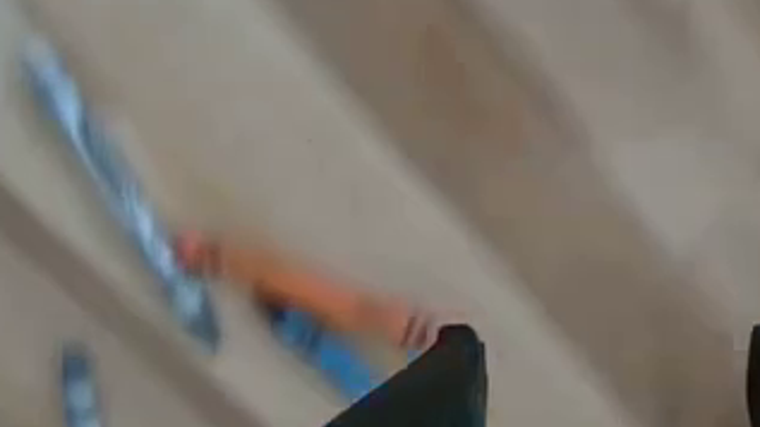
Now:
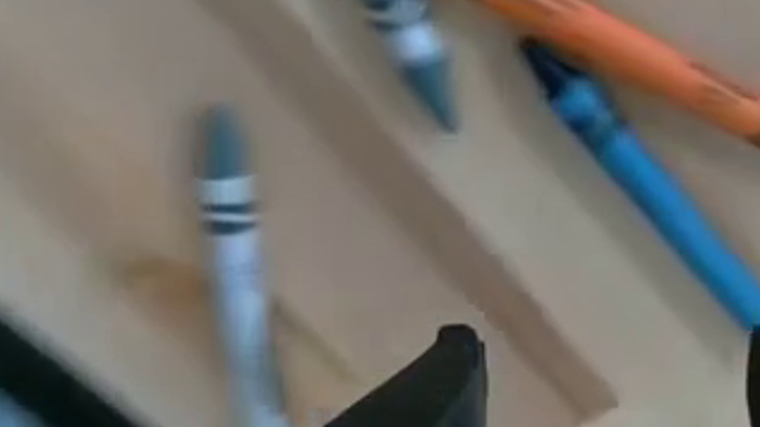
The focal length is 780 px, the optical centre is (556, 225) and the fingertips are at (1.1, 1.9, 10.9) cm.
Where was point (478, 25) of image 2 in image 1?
[228, 288]
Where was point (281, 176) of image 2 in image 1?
[117, 384]
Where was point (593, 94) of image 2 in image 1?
[300, 317]
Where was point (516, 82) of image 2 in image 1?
[258, 317]
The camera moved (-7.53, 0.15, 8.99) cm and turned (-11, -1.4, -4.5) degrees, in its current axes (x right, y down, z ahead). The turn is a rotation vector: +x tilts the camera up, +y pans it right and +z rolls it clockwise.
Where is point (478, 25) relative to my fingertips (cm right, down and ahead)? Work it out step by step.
Match in image 1: (228, 288)
Lens distortion: small
Corrected for the turn = (228, 288) rotated by (11, 1.4, 4.5) degrees = (250, 113)
Shift in x = 250 - 478 = -228 px
Pixels from centre = 250 - 556 = -306 px
Depth = (focal length * move right - pixels from centre * move ahead) / shift = (780 * (-7.53) - (-306) * 8.99) / (-228) = (-5873.4 - (-2750.94)) / (-228) = -3122.46 / (-228) = 13.7 cm
Right of the camera = (x - centre x) * depth / focal length = (478 - 556) * 13.7 / 780 = -1.4 cm
Down from the camera = (y - centre y) * depth / focal length = (25 - 225) * 13.7 / 780 = -3.5 cm
Offset = (right, down, depth) - fingertips = (-1.4, -3.5, 13.7) - (1.1, 1.9, 10.9) = (-2.5, -5.4, 2.8) cm
Between the fingers? no
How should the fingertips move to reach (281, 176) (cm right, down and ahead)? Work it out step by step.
Match in image 1: (117, 384)
Lens distortion: small
Corrected for the turn = (117, 384) rotated by (11, 1.4, 4.5) degrees = (144, 198)
Shift in x = 144 - 281 = -137 px
Pixels from centre = 144 - 556 = -412 px
Depth = (focal length * move right - pixels from centre * move ahead) / shift = (780 * (-7.53) - (-412) * 8.99) / (-137) = (-5873.4 - (-3703.88)) / (-137) = -2169.52 / (-137) = 15.8 cm
Right of the camera = (x - centre x) * depth / focal length = (281 - 556) * 15.8 / 780 = -5.6 cm
Down from the camera = (y - centre y) * depth / focal length = (176 - 225) * 15.8 / 780 = -1.0 cm
Offset = (right, down, depth) - fingertips = (-5.6, -1.0, 15.8) - (1.1, 1.9, 10.9) = (-6.7, -2.9, 4.9) cm
Between the fingers? no
